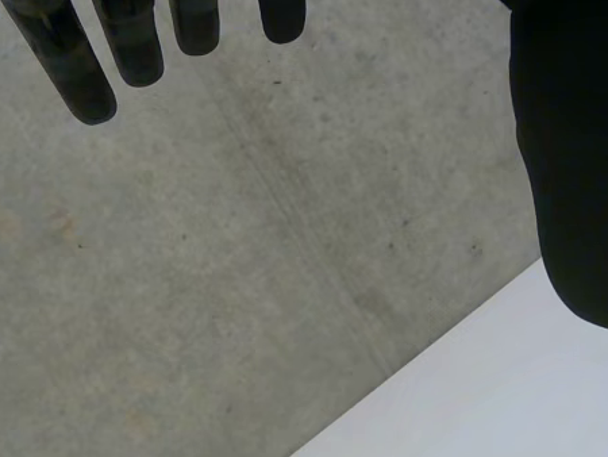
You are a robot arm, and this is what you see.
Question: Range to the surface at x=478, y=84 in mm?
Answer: approx. 803 millimeters

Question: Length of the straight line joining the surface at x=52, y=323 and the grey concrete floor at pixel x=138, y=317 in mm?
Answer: approx. 98 millimeters

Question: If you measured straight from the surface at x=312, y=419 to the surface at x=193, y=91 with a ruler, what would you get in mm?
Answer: approx. 459 millimeters

